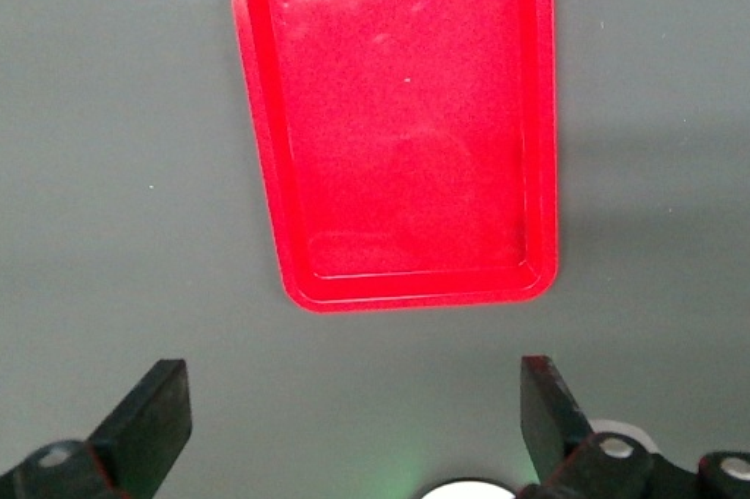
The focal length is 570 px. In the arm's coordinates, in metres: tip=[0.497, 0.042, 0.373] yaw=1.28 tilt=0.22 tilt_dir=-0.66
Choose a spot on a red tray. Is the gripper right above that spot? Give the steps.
Red tray: pixel (403, 116)
Spot straight below the gripper: (413, 131)
Offset right in the picture ≈ -0.008 m
Offset up in the picture ≈ 0.014 m
Picture right, in the arm's axes = (cos(yaw), sin(yaw)) = (cos(1.28), sin(1.28)) = (0.287, 0.958)
Picture up, in the arm's axes = (-sin(yaw), cos(yaw)) = (-0.958, 0.287)
Move = offset right × picture right + offset up × picture up = -0.008 × (0.287, 0.958) + 0.014 × (-0.958, 0.287) = (-0.016, -0.004) m
Target = tip + move = (0.497, 0.042) + (-0.016, -0.004) = (0.481, 0.038) m
Distance to move = √((-0.016)² + (-0.004)²) = 0.016 m
Lined up (within 0.02 m)? 0.016 < 0.02, so yes
